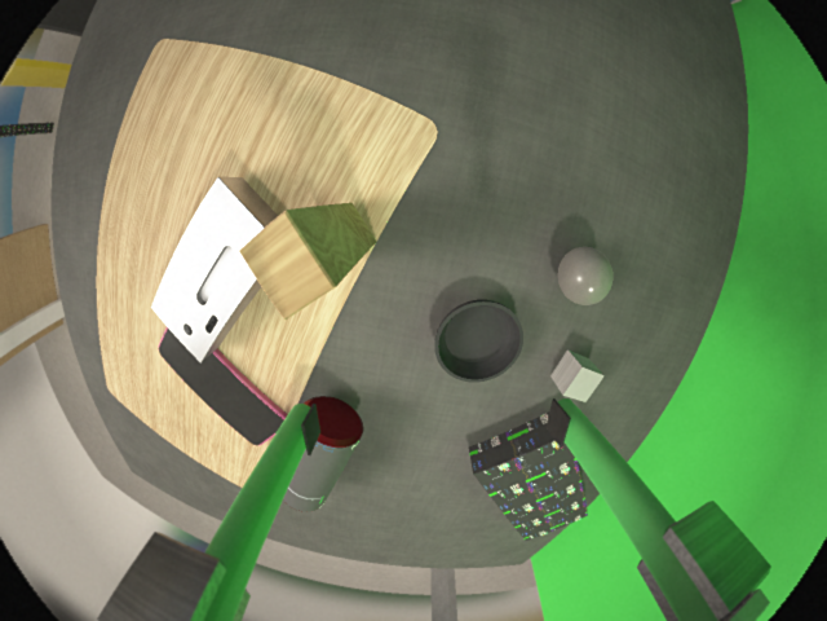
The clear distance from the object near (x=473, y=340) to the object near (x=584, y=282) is 0.037 m.
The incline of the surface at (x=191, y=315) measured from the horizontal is 0°.
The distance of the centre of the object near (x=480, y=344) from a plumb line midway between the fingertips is 0.041 m.
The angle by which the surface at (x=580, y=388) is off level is 0°.
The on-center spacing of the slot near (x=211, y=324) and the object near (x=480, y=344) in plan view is 0.195 m.
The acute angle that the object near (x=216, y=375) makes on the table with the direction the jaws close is 49°.
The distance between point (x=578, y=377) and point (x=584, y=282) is 0.080 m.
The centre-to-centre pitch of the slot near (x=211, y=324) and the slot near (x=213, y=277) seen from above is 0.038 m.
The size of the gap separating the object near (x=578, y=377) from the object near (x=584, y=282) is 0.049 m.
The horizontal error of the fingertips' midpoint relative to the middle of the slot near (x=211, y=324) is 0.159 m.
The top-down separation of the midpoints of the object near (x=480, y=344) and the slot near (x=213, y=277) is 0.190 m.
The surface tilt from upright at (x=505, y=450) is 0°.
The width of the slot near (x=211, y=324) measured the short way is 0.007 m.
